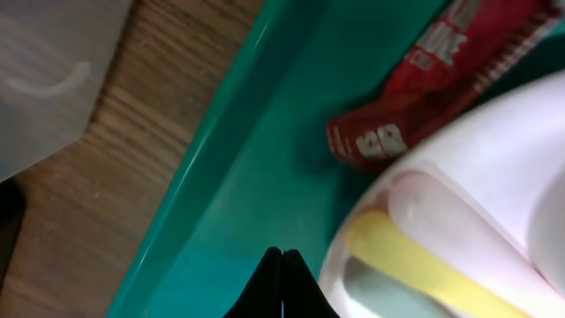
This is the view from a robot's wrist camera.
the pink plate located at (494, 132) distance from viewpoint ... 82 mm.
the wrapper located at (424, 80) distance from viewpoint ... 86 mm.
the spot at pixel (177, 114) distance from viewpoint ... 116 mm.
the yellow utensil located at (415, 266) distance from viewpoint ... 104 mm.
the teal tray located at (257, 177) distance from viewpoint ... 118 mm.
